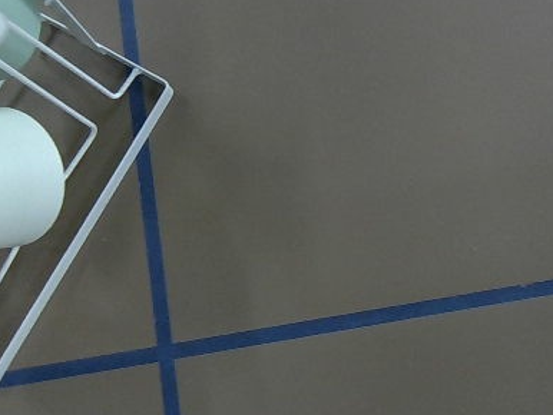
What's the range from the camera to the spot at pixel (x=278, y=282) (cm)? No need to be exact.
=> 44
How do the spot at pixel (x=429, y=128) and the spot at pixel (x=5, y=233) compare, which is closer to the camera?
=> spot at pixel (x=5, y=233)
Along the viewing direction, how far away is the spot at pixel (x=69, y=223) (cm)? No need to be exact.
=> 46
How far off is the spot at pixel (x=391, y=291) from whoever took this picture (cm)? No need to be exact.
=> 43
